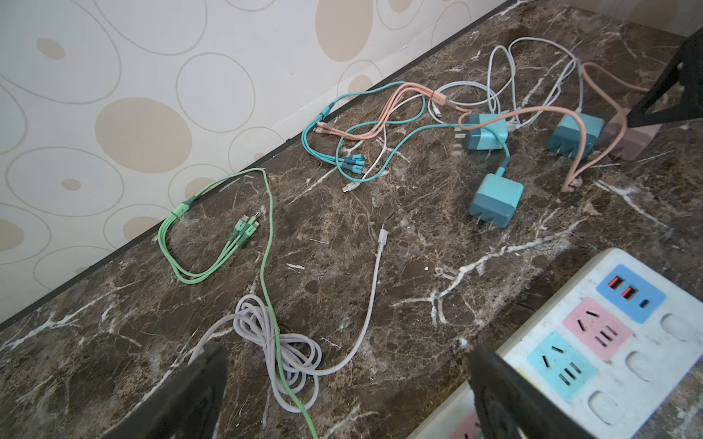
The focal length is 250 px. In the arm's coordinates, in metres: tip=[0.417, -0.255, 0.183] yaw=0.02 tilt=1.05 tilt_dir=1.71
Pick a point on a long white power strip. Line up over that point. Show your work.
Long white power strip: at (609, 346)
Going straight down, the gripper lands at: (382, 377)
Offset right in the picture ≈ 0.177 m
Offset up in the picture ≈ 0.015 m
Picture right, in the arm's axes = (cos(yaw), sin(yaw)) = (cos(0.02), sin(0.02)) = (1.000, 0.020)
Picture up, in the arm's axes = (-sin(yaw), cos(yaw)) = (-0.020, 1.000)
Move = offset right × picture right + offset up × picture up = 0.177 × (1.000, 0.020) + 0.015 × (-0.020, 1.000) = (0.177, 0.019) m
Target = tip + move = (0.417, -0.255) + (0.177, 0.019) = (0.594, -0.236) m
Length of the move = √(0.177² + 0.019²) = 0.178 m
Already lined up (within 0.02 m)? 0.178 ≥ 0.02, so no
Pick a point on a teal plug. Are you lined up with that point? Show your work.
Teal plug: at (565, 141)
Going straight down, the gripper lands at: (382, 377)
Offset right in the picture ≈ 0.239 m
Offset up in the picture ≈ 0.222 m
Picture right, in the arm's axes = (cos(yaw), sin(yaw)) = (cos(0.02), sin(0.02)) = (1.000, 0.020)
Picture up, in the arm's axes = (-sin(yaw), cos(yaw)) = (-0.020, 1.000)
Move = offset right × picture right + offset up × picture up = 0.239 × (1.000, 0.020) + 0.222 × (-0.020, 1.000) = (0.235, 0.227) m
Target = tip + move = (0.417, -0.255) + (0.235, 0.227) = (0.652, -0.028) m
Length of the move = √(0.235² + 0.227²) = 0.327 m
Lined up (within 0.02 m)? 0.327 ≥ 0.02, so no
